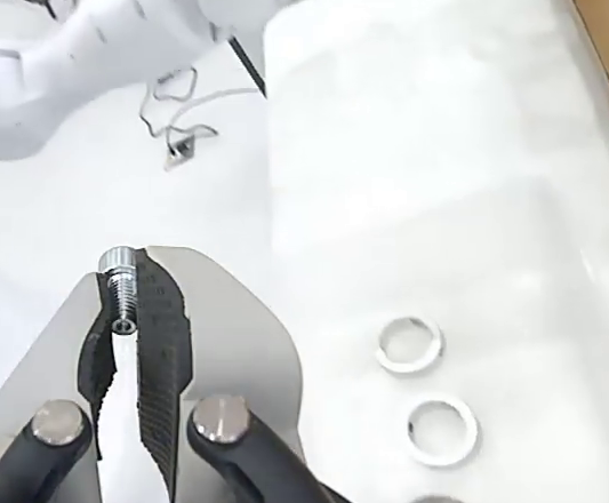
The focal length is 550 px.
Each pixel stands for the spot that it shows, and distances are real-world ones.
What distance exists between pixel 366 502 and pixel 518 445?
105 mm

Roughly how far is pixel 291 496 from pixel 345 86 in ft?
1.92

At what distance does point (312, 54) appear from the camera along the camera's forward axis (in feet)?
2.21

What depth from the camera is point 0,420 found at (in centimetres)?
7.9

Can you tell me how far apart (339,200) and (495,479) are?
0.27 m

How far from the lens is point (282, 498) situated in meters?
0.07

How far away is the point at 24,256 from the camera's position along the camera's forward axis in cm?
205.7

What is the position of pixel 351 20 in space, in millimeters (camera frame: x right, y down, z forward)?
(46, -266, 674)

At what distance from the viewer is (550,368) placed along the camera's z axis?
390 millimetres

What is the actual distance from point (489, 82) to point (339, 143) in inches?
5.58

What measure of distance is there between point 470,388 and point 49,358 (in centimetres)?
35.5

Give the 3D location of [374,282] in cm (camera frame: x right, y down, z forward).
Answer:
(5.1, 2.8, 47.7)

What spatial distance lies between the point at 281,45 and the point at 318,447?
50.5 centimetres

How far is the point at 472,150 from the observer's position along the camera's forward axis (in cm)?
50.7

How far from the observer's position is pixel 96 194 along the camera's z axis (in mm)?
2086

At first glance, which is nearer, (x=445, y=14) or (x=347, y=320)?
(x=347, y=320)

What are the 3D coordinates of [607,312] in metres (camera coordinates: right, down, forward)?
(0.190, 0.041, 0.397)

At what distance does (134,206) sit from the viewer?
6.336 feet

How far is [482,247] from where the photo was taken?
456mm

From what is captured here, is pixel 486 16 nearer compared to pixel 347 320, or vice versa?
pixel 347 320
